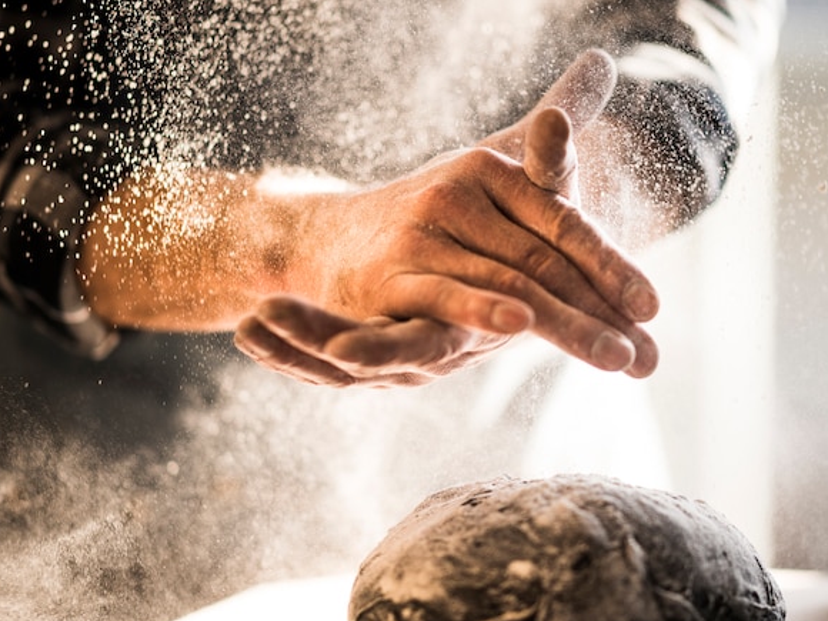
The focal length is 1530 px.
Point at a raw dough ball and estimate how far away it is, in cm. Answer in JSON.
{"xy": [560, 591], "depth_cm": 72.5}
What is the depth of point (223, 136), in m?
0.895
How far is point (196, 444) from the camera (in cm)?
97.1
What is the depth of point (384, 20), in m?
0.926
